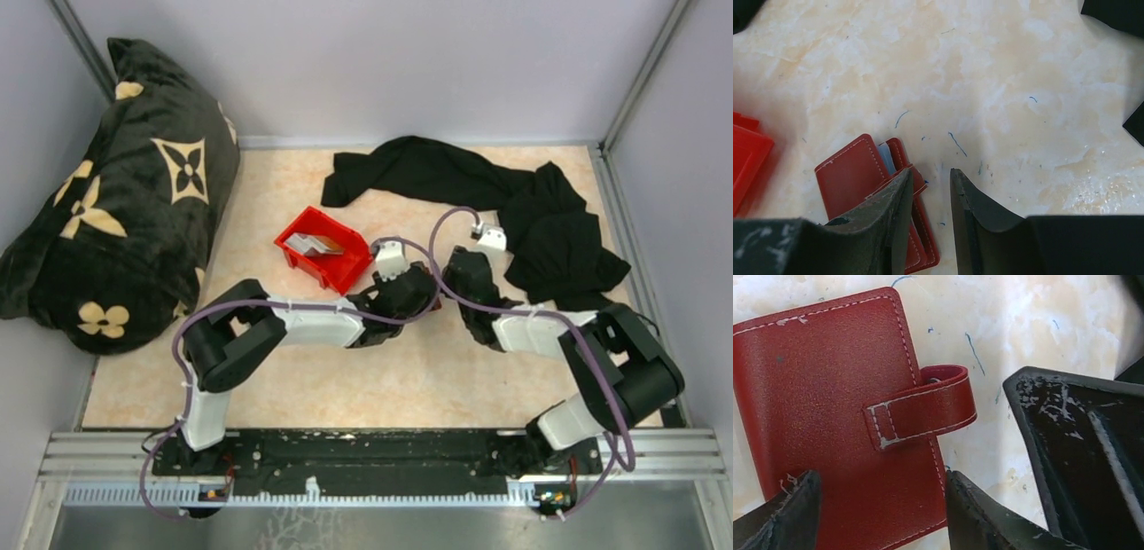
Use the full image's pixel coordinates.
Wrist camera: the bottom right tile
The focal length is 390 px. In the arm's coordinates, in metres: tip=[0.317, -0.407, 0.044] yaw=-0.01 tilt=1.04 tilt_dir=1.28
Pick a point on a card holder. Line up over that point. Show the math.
Card holder: at (826, 395)
Where the gripper would land: (873, 479)
Gap right in the image ≈ -0.020 m
Gap up in the image ≈ 0.032 m
Image right, in the arm's axes = (cos(yaw), sin(yaw)) = (cos(-0.01), sin(-0.01)) = (1.000, -0.010)
Image up, in the arm's axes = (-sin(yaw), cos(yaw)) = (0.010, 1.000)
Move = gap right × image right + gap up × image up = -0.020 × (1.000, -0.010) + 0.032 × (0.010, 1.000) = (-0.020, 0.032) m
New position = tip + move = (0.317, -0.407) + (-0.020, 0.032) = (0.297, -0.375) m
Distance to move = √((-0.020)² + 0.032²) = 0.038 m
Already lined up (within 0.02 m)? 0.038 ≥ 0.02, so no
